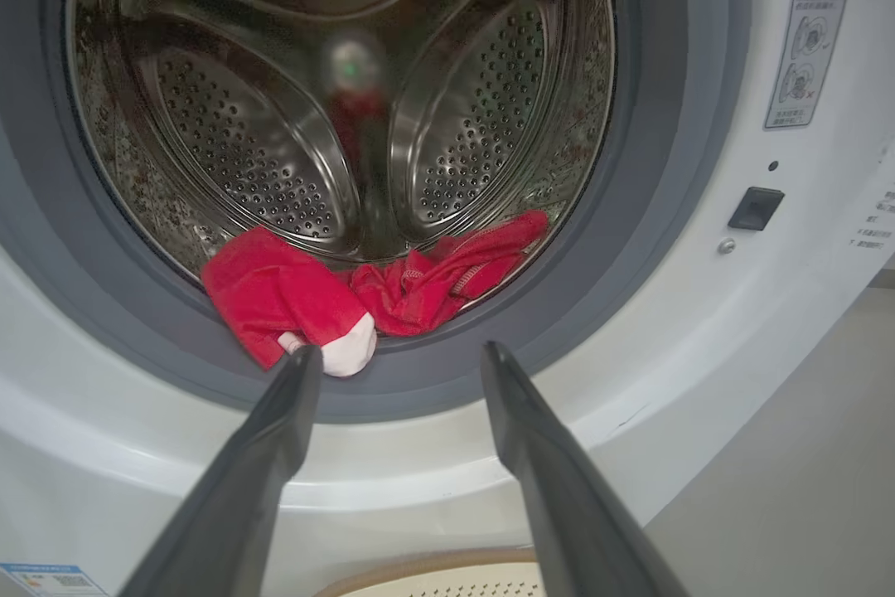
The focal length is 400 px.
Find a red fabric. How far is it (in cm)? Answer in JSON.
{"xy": [276, 293], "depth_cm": 28.1}
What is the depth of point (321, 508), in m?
0.307
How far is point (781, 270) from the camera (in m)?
0.216
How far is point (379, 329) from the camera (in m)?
0.308
